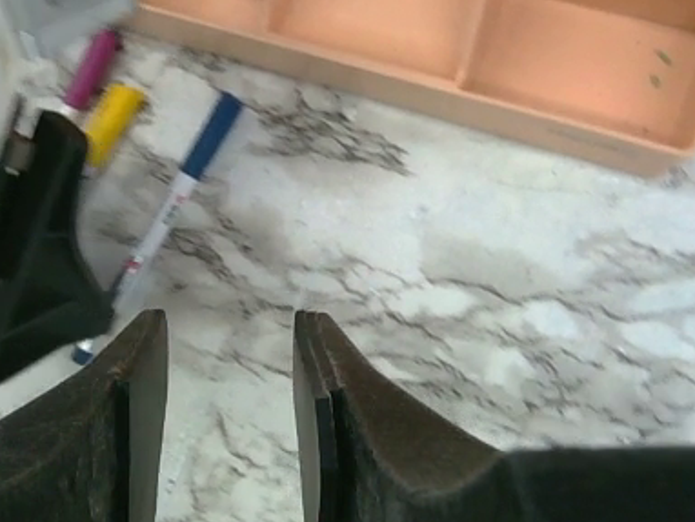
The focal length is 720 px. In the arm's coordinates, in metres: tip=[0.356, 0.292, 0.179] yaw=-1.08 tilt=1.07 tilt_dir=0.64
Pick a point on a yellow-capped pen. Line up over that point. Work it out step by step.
Yellow-capped pen: pixel (120, 104)
Spot straight below the gripper: (346, 341)
Offset right in the picture ~ -0.099 m
Offset up in the picture ~ 0.111 m
Picture right, in the arm's axes = (cos(yaw), sin(yaw)) = (cos(-1.08), sin(-1.08)) = (0.471, -0.882)
Picture up, in the arm's axes = (-sin(yaw), cos(yaw)) = (0.882, 0.471)
Move = offset right * picture right + offset up * picture up = -0.099 * (0.471, -0.882) + 0.111 * (0.882, 0.471) = (0.051, 0.140) m
Target = tip + move = (0.356, 0.292) + (0.051, 0.140) = (0.407, 0.432) m
Length of the move = sqrt(0.051**2 + 0.140**2) = 0.149 m
Lined up already (within 0.02 m)? 0.149 >= 0.02, so no
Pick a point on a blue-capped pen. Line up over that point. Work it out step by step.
Blue-capped pen: pixel (217, 124)
Spot straight below the gripper: (346, 341)
Offset right in the picture ~ -0.053 m
Offset up in the picture ~ 0.096 m
Picture right, in the arm's axes = (cos(yaw), sin(yaw)) = (cos(-1.08), sin(-1.08)) = (0.471, -0.882)
Picture up, in the arm's axes = (-sin(yaw), cos(yaw)) = (0.882, 0.471)
Move = offset right * picture right + offset up * picture up = -0.053 * (0.471, -0.882) + 0.096 * (0.882, 0.471) = (0.060, 0.092) m
Target = tip + move = (0.356, 0.292) + (0.060, 0.092) = (0.416, 0.384) m
Length of the move = sqrt(0.060**2 + 0.092**2) = 0.110 m
Lined up already (within 0.02 m)? 0.110 >= 0.02, so no
